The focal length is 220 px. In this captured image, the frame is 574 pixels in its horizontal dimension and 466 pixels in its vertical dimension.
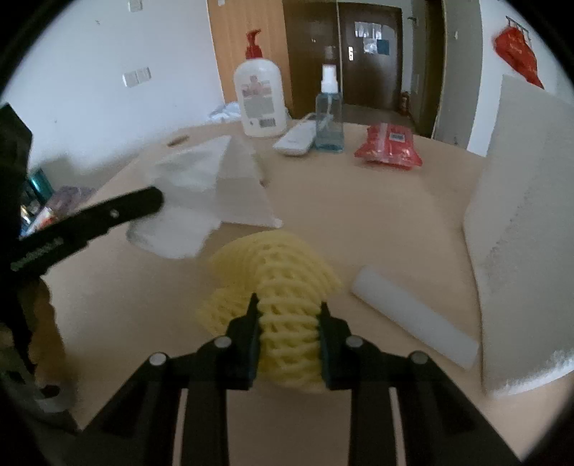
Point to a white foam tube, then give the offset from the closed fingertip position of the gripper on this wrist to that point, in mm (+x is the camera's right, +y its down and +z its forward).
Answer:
(412,318), offset (82, 13, -6)

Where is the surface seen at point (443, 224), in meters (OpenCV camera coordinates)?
(0.157, -0.020, 0.180)

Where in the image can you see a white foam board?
(523, 229)

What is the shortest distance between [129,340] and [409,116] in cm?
384.8

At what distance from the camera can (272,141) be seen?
0.33 metres

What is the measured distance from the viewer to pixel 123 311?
0.15 meters

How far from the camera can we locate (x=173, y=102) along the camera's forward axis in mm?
1019

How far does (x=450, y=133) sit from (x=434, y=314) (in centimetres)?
188.3

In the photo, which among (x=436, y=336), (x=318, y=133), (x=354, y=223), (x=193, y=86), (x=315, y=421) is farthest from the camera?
(x=193, y=86)

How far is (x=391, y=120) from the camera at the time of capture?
2.53 meters

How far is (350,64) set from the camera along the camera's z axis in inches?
101.55

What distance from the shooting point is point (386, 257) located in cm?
16.2

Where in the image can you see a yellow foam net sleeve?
(283, 286)

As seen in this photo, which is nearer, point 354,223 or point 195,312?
point 195,312

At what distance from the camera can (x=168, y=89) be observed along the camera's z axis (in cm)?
93.9

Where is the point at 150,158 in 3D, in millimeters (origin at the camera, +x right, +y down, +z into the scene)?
(-299, -187, 386)

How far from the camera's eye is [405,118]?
2628 mm

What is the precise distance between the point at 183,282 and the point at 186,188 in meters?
0.08

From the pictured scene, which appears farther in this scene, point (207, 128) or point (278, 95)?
point (207, 128)

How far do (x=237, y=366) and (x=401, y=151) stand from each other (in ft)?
0.90
